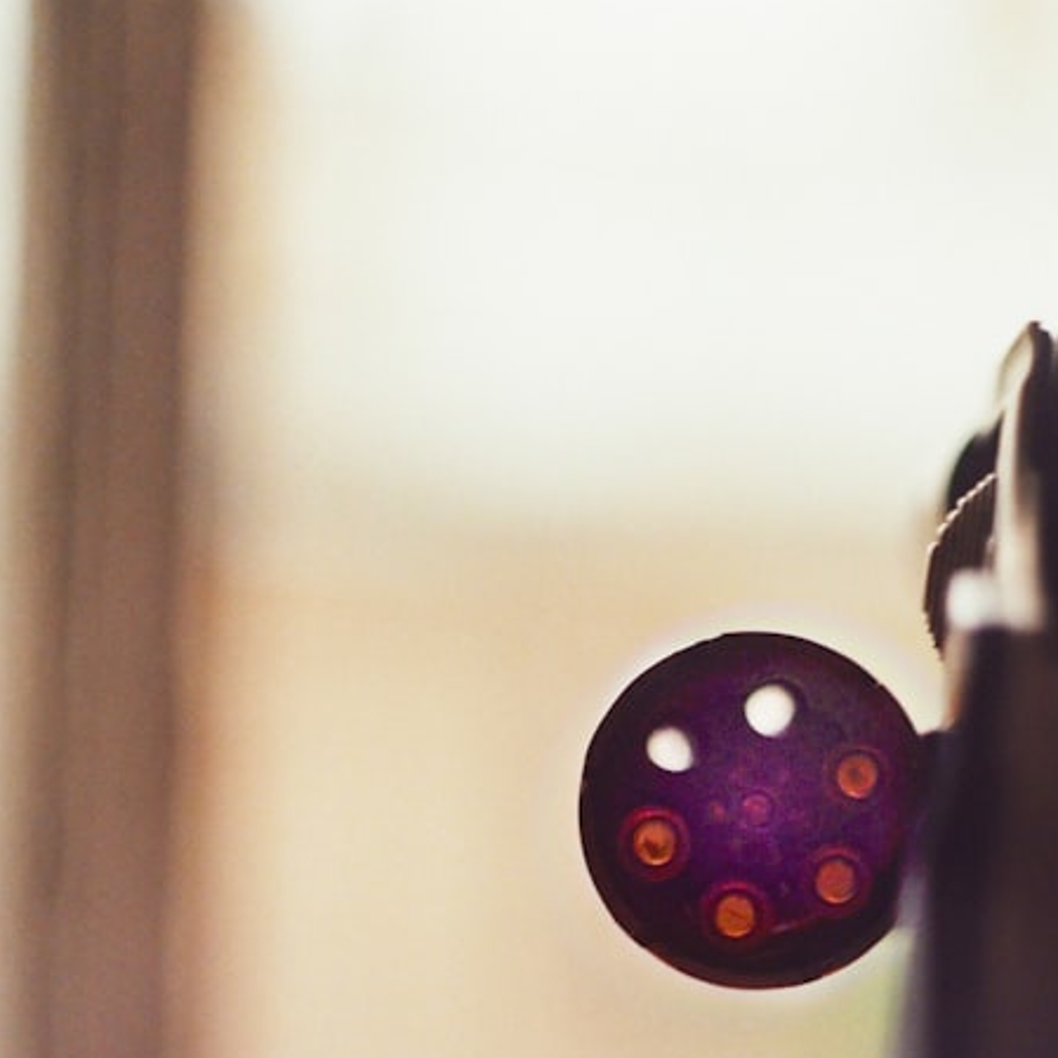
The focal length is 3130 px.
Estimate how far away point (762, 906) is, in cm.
32.3
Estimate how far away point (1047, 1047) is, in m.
0.295
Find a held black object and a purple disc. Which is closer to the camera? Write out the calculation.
Held black object: at (1004, 906), depth ≈ 29.1 cm
Purple disc: at (752, 811), depth ≈ 32.2 cm
Depths: 29.1 < 32.2
Closer to the camera: held black object
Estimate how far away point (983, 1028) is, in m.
0.295
